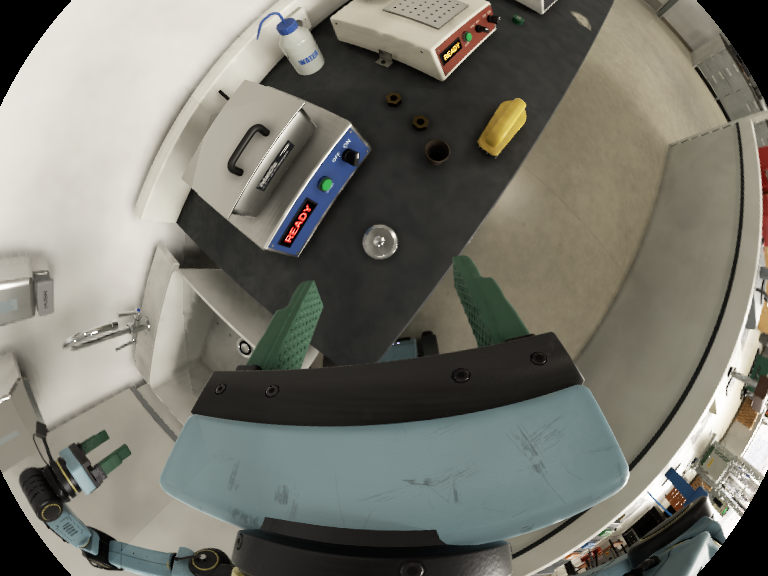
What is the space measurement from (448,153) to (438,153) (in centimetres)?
4.4

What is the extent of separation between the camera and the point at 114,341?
0.521 meters

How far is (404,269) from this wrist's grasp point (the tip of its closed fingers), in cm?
34.5

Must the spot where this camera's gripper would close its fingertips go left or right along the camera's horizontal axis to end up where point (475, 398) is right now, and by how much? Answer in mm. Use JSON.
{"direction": "right", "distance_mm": 20}

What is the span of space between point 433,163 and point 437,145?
3.8 cm

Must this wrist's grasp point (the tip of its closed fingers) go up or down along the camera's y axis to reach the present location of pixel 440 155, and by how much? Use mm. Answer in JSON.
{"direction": "up", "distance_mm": 259}

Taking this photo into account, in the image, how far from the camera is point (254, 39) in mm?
333

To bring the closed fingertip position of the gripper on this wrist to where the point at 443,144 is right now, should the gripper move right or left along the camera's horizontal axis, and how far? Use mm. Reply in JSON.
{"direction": "right", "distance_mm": 111}

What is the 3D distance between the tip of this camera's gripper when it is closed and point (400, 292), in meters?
0.349

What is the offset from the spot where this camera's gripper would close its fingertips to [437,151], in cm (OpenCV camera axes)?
(10.5, -26.6, 29.6)

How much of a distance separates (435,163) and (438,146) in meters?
0.038

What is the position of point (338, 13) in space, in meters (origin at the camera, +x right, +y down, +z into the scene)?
(-0.102, -0.618, 0.329)

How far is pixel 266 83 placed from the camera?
18.22 inches

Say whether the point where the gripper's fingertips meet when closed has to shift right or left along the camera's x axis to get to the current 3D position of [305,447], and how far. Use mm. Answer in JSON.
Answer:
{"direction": "left", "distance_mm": 17}

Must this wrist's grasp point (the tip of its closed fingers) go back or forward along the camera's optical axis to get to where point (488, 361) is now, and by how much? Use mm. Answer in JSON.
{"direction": "back", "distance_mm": 94}

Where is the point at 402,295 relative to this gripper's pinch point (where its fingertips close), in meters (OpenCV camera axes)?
(0.036, 0.018, 0.348)

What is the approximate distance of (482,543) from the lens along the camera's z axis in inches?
1.00

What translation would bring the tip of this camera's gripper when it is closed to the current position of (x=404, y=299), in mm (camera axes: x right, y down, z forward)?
(40, 26, 349)

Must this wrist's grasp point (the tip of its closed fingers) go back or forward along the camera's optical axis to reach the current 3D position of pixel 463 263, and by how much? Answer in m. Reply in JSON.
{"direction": "back", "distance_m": 0.021}

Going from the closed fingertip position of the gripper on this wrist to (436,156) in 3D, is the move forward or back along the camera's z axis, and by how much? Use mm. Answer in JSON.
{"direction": "forward", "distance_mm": 302}
